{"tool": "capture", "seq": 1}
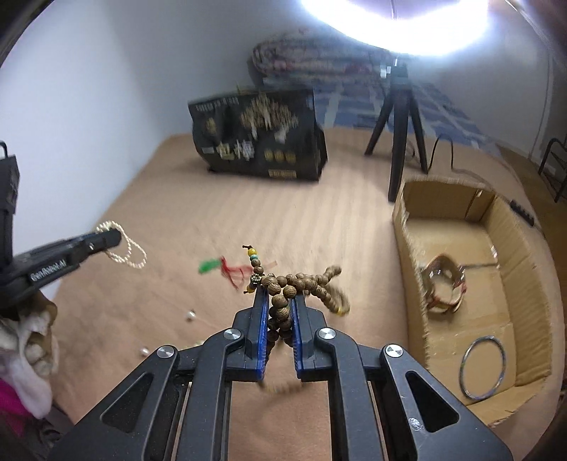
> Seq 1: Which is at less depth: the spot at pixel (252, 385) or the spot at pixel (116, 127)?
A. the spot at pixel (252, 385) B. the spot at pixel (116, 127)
A
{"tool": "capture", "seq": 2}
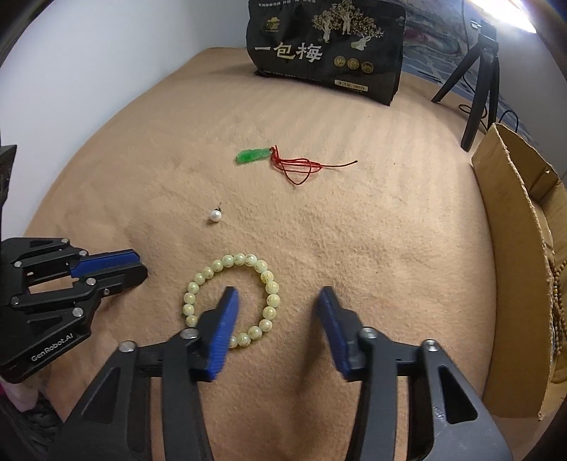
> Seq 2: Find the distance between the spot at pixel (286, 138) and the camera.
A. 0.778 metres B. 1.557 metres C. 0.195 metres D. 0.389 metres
C
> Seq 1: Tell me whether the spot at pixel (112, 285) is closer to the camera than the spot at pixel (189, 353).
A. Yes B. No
B
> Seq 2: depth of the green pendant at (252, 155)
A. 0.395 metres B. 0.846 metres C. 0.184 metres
C
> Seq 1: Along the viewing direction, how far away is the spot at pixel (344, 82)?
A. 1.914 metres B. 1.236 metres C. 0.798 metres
C
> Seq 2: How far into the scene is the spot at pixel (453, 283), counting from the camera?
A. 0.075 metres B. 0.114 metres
B
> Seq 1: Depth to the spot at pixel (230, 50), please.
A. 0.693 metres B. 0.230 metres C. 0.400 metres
A
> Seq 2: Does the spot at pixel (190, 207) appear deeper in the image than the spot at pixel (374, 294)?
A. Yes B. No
A
